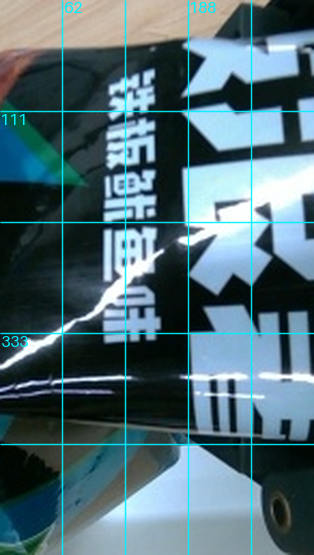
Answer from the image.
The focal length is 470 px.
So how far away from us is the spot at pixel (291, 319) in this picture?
6.0 cm.
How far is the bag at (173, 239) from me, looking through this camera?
6.3 cm.
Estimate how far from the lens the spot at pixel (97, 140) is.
6.9 cm.
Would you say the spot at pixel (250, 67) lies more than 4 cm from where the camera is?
Yes.
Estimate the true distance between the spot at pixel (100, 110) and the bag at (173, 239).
2.3 cm.
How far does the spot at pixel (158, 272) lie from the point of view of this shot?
6.3 cm.
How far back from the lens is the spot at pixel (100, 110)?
7.0 cm.
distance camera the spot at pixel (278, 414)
6.1 cm.
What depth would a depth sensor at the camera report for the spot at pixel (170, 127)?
6.7 cm.
